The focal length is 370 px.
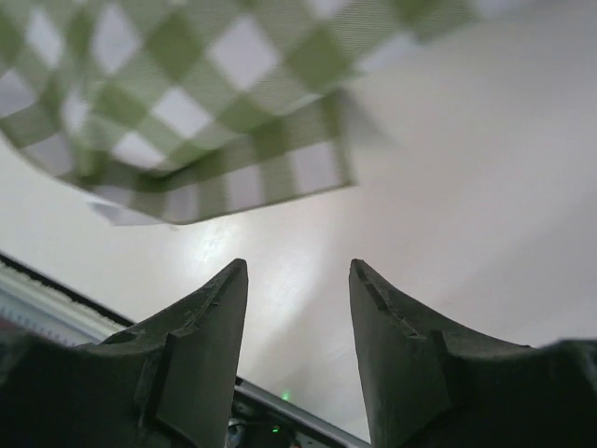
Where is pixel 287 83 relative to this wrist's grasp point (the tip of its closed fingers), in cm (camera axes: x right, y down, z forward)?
(-0.5, -8.5, 2.6)

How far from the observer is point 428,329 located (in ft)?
0.259

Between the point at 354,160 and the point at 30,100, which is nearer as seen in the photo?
the point at 354,160

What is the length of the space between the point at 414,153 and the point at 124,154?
17.7 cm

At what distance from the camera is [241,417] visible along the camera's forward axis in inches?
18.32

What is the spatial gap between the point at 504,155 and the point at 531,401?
0.188 meters

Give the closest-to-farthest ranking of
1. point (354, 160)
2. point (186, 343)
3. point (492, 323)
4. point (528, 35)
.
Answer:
point (186, 343) < point (528, 35) < point (354, 160) < point (492, 323)

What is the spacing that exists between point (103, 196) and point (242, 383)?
0.304 meters

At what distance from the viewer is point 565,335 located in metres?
0.262

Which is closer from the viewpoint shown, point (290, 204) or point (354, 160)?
point (354, 160)

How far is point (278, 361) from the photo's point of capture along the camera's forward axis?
386mm

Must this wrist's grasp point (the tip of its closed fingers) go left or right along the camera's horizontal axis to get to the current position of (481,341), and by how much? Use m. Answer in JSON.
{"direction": "right", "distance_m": 0.037}

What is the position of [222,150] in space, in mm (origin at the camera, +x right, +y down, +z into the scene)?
(-51, -47, 235)

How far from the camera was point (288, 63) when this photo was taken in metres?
0.169

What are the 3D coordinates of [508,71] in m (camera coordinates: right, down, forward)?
(0.099, -0.073, 0.173)

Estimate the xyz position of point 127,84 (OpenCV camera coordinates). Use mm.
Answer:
(-90, -72, 186)

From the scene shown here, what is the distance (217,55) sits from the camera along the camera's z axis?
0.172 meters

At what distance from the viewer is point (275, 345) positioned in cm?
36.8

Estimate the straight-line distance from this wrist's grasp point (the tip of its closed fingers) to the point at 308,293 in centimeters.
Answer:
16.2

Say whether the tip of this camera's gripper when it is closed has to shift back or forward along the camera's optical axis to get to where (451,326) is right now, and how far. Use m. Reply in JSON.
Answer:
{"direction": "back", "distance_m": 0.067}

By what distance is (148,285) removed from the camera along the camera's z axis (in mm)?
361

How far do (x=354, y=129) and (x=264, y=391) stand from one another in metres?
0.364

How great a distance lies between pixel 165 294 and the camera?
1.192 ft

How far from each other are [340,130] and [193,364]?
0.532ft

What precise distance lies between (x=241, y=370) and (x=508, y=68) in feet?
1.256

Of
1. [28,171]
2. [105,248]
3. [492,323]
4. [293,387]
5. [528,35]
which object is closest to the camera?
[528,35]

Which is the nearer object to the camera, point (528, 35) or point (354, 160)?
point (528, 35)
